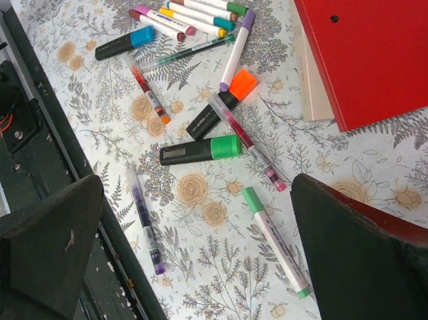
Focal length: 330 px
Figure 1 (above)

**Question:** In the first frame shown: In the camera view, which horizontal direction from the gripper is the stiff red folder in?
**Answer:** Right.

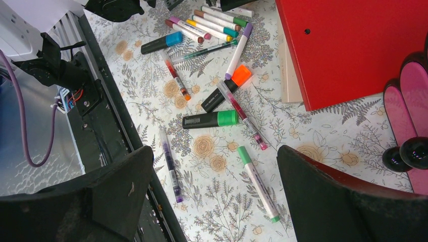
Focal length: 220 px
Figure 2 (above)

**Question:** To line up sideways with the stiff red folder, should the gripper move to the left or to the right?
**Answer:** Right.

